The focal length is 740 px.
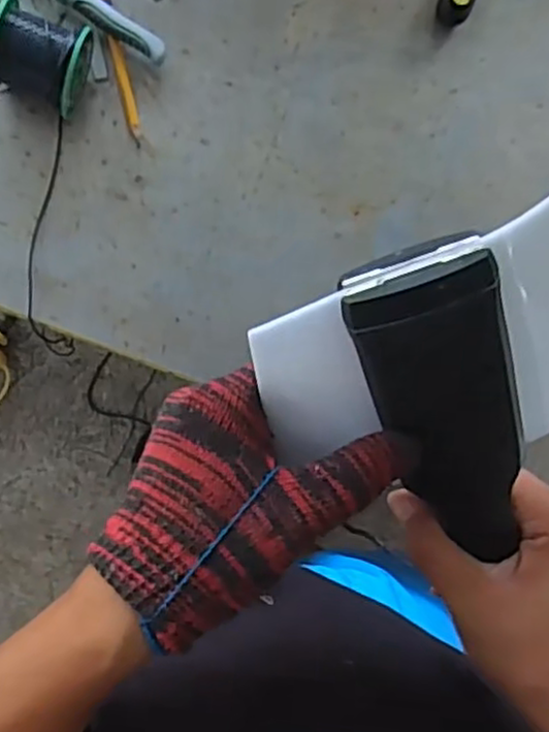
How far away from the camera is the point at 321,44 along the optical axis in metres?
0.695

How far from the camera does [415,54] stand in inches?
27.99

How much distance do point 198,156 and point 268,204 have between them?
0.075 meters

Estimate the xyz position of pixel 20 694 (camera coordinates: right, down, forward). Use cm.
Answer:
(-10.0, 12.9, 27.3)

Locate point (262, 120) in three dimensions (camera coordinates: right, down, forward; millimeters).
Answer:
(-12, -214, 687)

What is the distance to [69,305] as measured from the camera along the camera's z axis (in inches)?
25.71

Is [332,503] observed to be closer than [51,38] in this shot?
Yes

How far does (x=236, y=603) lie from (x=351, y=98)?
21.26 inches

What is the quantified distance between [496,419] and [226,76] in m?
0.488

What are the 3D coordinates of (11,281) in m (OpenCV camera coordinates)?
(-0.230, -0.072, 0.646)

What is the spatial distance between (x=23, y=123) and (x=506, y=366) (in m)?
0.516

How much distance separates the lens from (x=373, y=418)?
0.981ft

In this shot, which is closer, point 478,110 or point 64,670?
point 64,670

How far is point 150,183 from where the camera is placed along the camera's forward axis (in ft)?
2.203

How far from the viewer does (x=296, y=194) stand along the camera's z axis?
692 millimetres

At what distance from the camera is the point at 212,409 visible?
28.5 cm

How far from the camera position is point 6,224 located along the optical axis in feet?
2.127

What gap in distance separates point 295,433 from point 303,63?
489 mm

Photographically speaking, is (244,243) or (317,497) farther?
(244,243)

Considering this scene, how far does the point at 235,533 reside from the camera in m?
0.273

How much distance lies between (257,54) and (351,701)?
55.1 cm

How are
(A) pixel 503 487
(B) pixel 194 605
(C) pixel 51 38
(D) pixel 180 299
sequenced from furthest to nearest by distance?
(D) pixel 180 299, (C) pixel 51 38, (A) pixel 503 487, (B) pixel 194 605

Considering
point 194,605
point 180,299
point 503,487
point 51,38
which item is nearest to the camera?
point 194,605
